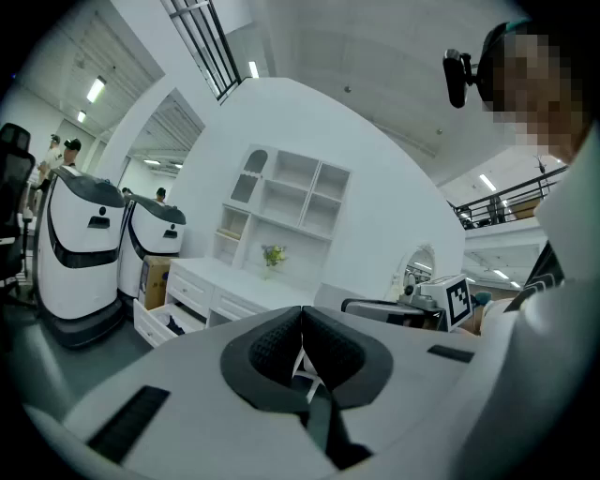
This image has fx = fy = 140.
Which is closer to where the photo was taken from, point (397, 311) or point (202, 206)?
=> point (397, 311)
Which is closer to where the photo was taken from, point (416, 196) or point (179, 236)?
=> point (179, 236)
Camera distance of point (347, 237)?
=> 1.37 meters
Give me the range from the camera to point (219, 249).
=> 1.32 meters
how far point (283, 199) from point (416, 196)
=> 1.59 meters
